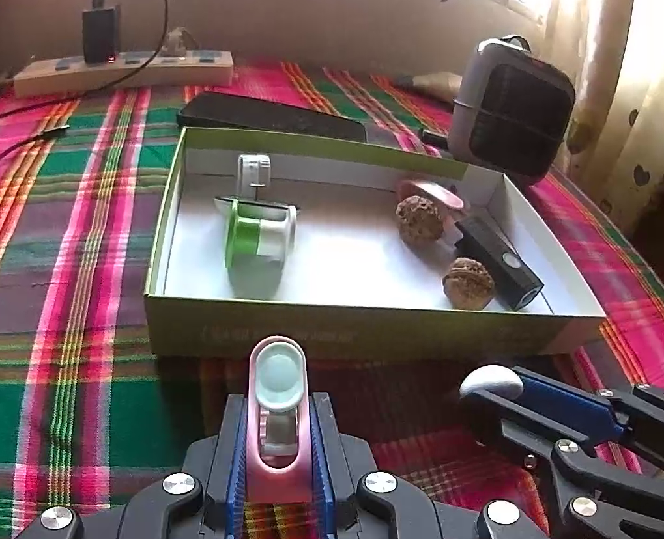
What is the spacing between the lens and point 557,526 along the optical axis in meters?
0.077

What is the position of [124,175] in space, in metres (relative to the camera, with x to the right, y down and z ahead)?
(-0.138, -0.067, 0.241)

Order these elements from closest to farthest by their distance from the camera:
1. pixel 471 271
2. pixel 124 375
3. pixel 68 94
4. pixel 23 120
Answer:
pixel 124 375 < pixel 471 271 < pixel 23 120 < pixel 68 94

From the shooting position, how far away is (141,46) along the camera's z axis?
0.468 metres

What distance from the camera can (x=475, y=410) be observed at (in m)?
0.138

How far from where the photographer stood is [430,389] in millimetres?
178

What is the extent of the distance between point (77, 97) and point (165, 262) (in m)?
0.305

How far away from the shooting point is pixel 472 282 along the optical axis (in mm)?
206

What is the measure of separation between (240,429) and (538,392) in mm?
118

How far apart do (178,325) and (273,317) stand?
36mm

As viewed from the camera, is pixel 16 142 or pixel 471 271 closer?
pixel 471 271

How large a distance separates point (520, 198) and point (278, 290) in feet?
0.658

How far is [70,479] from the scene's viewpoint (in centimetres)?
10.7

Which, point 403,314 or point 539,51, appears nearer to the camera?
point 403,314

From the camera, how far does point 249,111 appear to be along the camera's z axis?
1.082 ft

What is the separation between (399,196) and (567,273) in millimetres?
130

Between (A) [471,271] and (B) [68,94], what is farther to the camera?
(B) [68,94]

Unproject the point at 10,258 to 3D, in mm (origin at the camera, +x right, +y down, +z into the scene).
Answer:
(-174, -10, 168)

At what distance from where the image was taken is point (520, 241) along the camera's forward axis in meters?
0.280

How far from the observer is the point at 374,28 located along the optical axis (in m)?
0.551

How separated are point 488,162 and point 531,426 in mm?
308

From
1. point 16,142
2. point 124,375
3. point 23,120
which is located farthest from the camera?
point 23,120

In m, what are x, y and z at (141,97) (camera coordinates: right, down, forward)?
(-0.187, -0.181, 0.351)
